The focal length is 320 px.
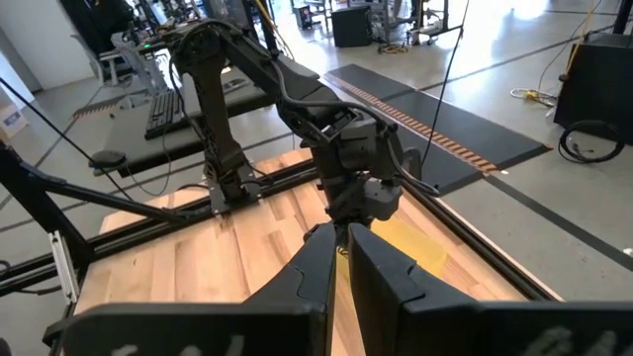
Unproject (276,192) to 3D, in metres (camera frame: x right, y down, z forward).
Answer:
(-0.092, 0.027, 0.813)

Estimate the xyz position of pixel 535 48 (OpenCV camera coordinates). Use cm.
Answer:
(259.7, -154.7, 372.0)

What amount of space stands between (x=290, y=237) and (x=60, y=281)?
477 mm

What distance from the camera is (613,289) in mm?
1349

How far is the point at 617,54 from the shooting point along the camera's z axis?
185.2cm

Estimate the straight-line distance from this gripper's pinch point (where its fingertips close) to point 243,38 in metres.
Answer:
0.446

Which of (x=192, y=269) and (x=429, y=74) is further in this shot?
(x=429, y=74)

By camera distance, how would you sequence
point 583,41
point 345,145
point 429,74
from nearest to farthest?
point 345,145
point 583,41
point 429,74

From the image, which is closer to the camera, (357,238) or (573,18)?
(357,238)

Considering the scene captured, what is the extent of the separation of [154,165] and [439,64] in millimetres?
3774

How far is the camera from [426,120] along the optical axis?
280.8 cm

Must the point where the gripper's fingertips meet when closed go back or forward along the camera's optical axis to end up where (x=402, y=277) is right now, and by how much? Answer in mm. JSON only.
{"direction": "back", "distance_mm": 40}

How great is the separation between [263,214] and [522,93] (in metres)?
3.095

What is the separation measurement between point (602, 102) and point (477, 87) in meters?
1.261

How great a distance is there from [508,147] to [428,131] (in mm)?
607

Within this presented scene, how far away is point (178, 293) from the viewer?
0.605m

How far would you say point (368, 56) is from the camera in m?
4.698

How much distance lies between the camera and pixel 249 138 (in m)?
3.101

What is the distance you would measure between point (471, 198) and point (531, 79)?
1.992 metres

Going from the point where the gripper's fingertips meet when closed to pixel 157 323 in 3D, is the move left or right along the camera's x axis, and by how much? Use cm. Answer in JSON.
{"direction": "left", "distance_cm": 2.8}

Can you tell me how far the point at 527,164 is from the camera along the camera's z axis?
2.091m

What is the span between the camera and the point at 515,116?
2.617m

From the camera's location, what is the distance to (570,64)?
2.087 m

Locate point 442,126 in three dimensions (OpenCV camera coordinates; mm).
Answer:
(1083, -463, 2685)

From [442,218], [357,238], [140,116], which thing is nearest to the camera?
[357,238]

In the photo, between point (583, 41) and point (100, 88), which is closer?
point (583, 41)

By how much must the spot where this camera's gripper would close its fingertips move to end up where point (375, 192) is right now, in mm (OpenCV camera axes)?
(78, -3, 347)
